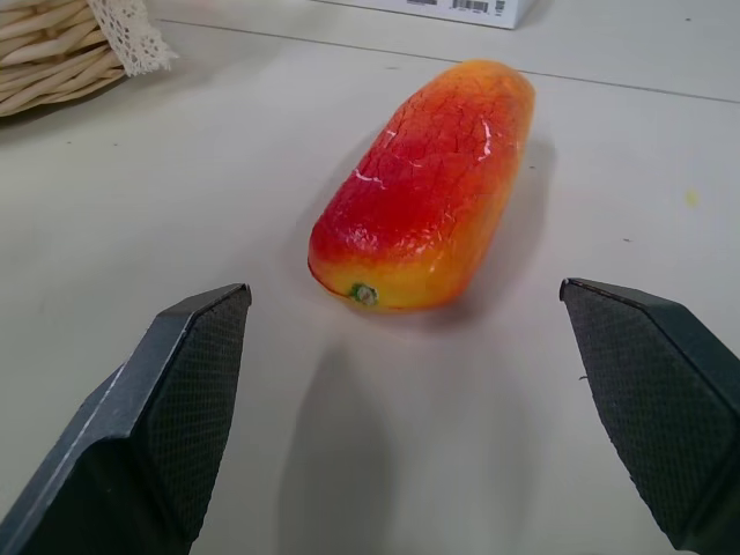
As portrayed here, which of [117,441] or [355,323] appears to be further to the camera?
[355,323]

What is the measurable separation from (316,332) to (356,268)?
0.022 metres

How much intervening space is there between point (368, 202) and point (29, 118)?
0.631ft

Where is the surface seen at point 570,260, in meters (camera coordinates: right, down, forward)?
(0.067, -0.005, 0.148)

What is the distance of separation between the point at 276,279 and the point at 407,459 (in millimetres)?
69

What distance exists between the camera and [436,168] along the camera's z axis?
5.43 inches

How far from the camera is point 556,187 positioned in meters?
0.176

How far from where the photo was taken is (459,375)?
12.2cm

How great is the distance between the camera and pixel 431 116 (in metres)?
0.154

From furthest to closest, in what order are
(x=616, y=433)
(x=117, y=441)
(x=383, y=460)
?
(x=383, y=460) > (x=616, y=433) > (x=117, y=441)

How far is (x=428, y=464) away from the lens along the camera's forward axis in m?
0.107

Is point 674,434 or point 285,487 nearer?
point 674,434

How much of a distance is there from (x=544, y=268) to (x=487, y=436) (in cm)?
6.1

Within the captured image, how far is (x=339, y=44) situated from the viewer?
0.280m

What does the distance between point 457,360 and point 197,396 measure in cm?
7.5

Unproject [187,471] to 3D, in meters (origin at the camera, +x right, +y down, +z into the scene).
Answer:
(-0.026, 0.029, 0.067)

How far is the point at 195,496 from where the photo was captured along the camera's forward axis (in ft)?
0.226

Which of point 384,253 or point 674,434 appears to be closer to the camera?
point 674,434

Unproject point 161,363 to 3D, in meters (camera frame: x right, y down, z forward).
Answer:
(-0.029, 0.012, 0.065)

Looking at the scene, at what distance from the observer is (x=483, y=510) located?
100 mm

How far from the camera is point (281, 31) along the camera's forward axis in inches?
11.54

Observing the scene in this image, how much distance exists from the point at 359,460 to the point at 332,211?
7.2cm

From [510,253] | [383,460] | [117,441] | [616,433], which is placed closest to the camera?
[117,441]
